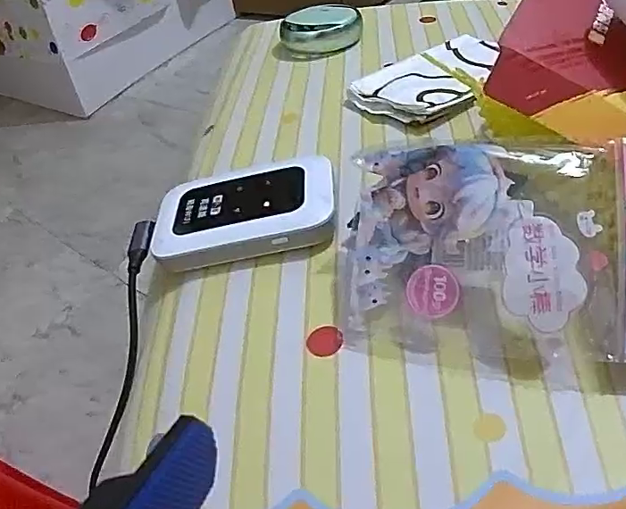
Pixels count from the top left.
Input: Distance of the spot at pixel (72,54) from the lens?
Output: approximately 130 cm
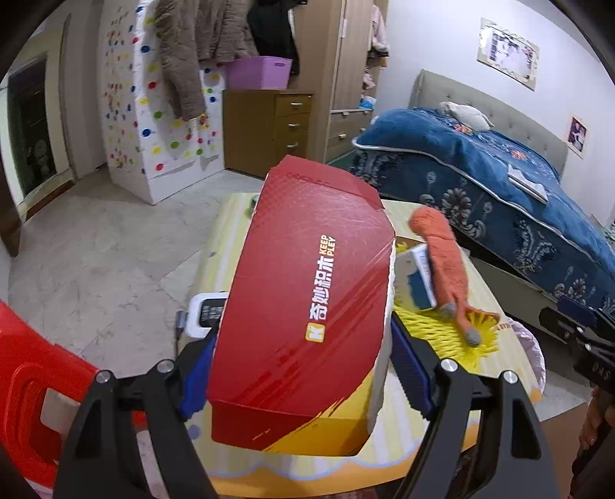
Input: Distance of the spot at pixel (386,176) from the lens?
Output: approximately 63 cm
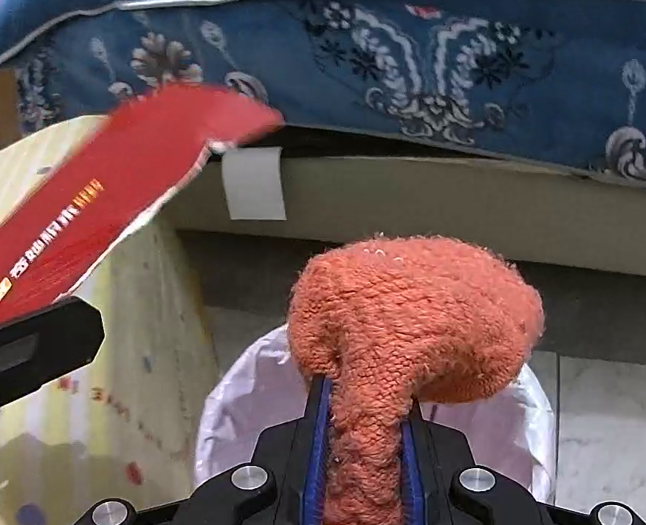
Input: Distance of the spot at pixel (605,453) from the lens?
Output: approximately 50 cm
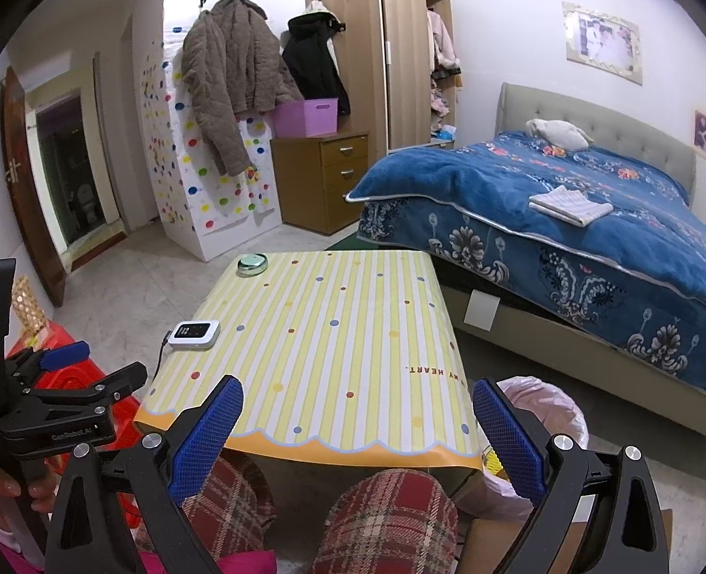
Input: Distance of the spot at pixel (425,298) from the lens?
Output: approximately 52 cm
